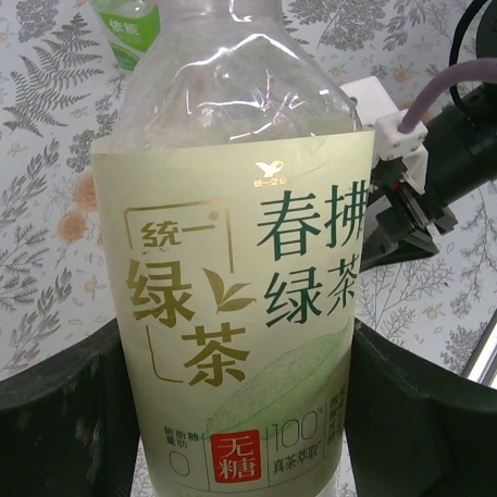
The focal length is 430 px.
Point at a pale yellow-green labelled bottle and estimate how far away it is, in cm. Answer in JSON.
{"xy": [236, 317], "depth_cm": 8.9}
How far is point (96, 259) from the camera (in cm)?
40.8
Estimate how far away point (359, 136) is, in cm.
8.7
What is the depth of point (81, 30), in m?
0.478
